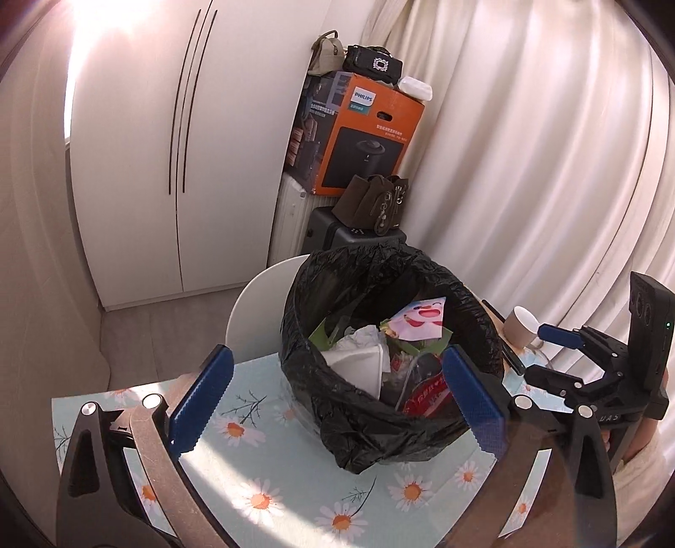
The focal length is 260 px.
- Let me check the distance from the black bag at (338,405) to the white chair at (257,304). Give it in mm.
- Around 280 millimetres.
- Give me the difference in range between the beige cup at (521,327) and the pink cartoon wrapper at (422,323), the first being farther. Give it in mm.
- 200 millimetres more distance.
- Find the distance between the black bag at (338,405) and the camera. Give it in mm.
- Somewhere near 165 millimetres.
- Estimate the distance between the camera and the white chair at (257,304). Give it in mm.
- About 410 millimetres.
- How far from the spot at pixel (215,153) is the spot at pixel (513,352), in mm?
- roughly 1224 millimetres
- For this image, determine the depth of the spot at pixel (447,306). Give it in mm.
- Estimated at 336 millimetres.
